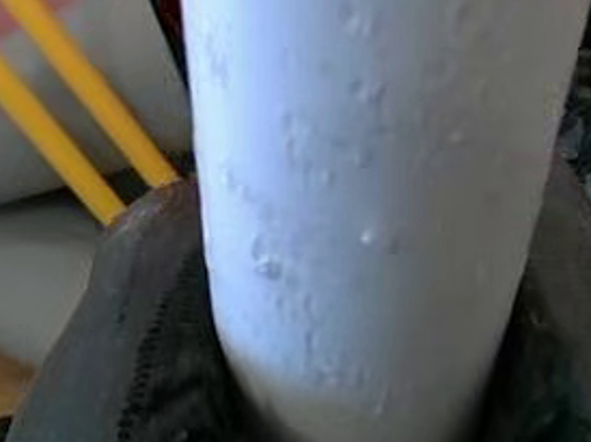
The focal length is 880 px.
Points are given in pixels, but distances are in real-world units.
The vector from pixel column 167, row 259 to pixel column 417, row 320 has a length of 2.1 centimeters.
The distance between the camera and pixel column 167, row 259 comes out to 7.1 centimeters.
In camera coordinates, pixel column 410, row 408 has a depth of 6.6 centimeters.
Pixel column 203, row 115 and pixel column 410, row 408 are 2.6 centimeters apart.
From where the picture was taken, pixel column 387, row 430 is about 6.6 centimeters away.
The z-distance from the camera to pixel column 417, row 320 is 6.0 centimeters.
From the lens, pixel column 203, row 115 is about 5.8 centimeters away.
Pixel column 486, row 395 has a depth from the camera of 7.0 centimeters.
